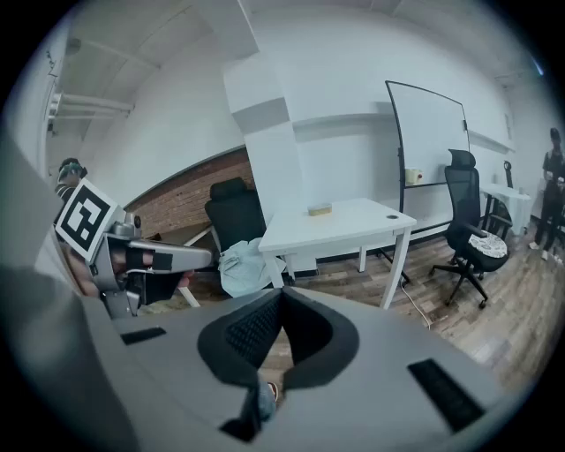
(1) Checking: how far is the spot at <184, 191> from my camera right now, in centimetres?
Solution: 135.4
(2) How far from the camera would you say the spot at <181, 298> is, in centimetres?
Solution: 127.5
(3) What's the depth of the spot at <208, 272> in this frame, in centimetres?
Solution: 166.9
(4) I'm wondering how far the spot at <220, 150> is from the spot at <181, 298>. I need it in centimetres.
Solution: 172.6
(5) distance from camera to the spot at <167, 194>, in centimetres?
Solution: 139.1
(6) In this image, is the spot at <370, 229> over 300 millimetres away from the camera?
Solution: yes
